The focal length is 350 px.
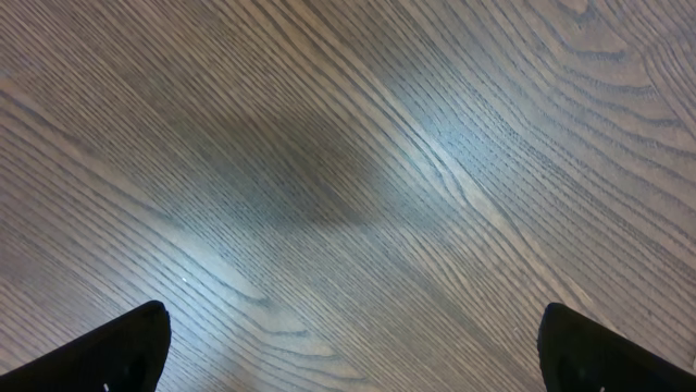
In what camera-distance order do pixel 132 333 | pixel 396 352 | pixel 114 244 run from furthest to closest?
pixel 396 352 → pixel 114 244 → pixel 132 333

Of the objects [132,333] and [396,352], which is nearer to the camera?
[132,333]

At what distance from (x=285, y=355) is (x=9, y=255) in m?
0.207

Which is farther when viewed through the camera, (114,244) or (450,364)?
(450,364)

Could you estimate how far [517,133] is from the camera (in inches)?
9.08

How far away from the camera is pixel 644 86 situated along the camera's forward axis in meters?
0.226

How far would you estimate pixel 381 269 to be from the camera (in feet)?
0.826

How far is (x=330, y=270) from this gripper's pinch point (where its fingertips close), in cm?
15.8

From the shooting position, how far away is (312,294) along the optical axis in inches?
10.06

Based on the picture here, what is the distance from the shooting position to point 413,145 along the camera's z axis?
23.1cm

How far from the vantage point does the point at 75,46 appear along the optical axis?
21.3cm

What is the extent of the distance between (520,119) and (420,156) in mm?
69

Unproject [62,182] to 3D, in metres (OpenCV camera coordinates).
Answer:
(-0.192, -0.010, 0.233)

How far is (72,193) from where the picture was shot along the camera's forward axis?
0.771 feet

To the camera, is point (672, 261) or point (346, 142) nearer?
point (346, 142)

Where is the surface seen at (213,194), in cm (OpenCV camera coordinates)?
(-9.1, -0.2, 23.6)

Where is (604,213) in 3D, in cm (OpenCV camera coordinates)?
(17.8, 1.2, 24.5)

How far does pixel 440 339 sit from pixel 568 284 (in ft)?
0.334

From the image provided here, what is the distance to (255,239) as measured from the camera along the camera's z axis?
0.244 metres

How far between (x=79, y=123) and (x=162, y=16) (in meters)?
0.087

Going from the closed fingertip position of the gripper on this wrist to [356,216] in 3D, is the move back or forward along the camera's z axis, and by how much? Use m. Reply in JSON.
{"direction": "forward", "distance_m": 0.146}

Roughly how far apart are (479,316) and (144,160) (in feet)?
0.851

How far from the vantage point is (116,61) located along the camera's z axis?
0.216 m

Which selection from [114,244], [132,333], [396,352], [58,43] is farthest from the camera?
[396,352]

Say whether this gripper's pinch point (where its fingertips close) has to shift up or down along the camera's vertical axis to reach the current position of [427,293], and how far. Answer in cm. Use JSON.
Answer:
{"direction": "down", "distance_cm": 3.6}

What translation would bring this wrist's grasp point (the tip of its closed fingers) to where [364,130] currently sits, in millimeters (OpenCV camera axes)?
(10, -77, 133)

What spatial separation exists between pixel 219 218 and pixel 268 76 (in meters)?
0.099
